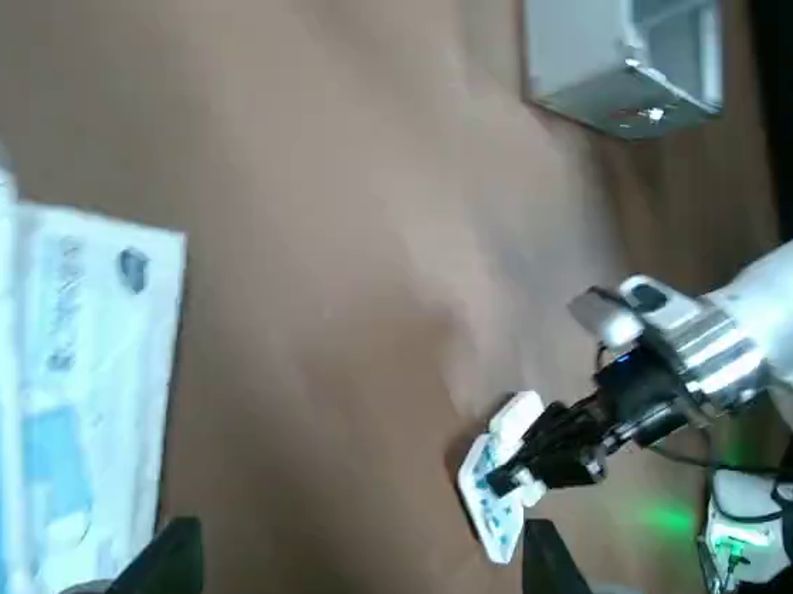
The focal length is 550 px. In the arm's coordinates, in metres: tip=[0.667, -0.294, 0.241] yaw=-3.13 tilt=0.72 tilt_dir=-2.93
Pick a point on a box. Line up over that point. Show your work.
Box: at (502, 522)
Spot straight below the gripper: (142, 434)
Offset right in the picture ≈ 0.336 m
Offset up in the picture ≈ -0.120 m
Picture right, in the arm's axes = (cos(yaw), sin(yaw)) = (cos(-3.13), sin(-3.13)) = (-1.000, -0.012)
Picture up, in the arm's axes = (-sin(yaw), cos(yaw)) = (0.012, -1.000)
Move = offset right · picture right + offset up · picture up = 0.336 · (-1.000, -0.012) + (-0.120) · (0.012, -1.000) = (-0.337, 0.116) m
Target = tip + move = (0.667, -0.294) + (-0.337, 0.116) = (0.330, -0.178) m
Distance to move = √((-0.337)² + 0.116²) = 0.356 m
Already lined up (within 0.02 m)? 0.356 ≥ 0.02, so no
